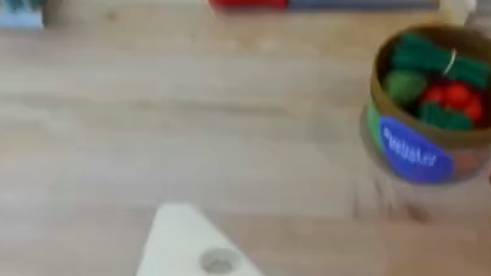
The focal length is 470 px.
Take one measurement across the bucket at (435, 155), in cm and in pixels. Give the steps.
Real size ≈ 15.4 cm
Edge pixels: (390, 166), (483, 35)
Size in pixels = √((483 - 390)² + (166 - 35)²) = 161 px
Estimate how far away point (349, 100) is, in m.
0.525
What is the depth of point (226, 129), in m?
0.501
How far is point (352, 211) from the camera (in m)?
0.443
